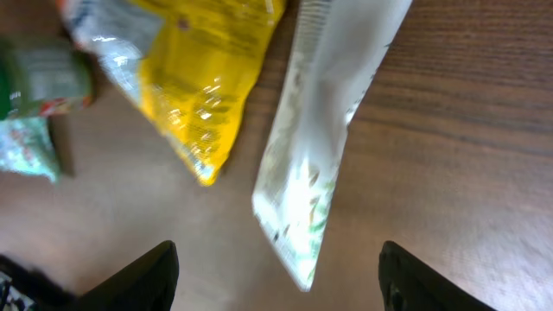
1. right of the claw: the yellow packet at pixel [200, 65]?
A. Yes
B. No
B
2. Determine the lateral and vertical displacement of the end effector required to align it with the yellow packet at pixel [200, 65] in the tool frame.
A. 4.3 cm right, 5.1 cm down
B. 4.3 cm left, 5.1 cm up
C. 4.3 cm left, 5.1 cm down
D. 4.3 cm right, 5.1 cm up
B
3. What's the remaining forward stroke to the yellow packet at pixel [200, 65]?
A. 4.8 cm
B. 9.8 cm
B
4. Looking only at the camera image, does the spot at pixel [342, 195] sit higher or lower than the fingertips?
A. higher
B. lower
A
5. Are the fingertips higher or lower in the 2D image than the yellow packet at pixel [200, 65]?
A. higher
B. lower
B
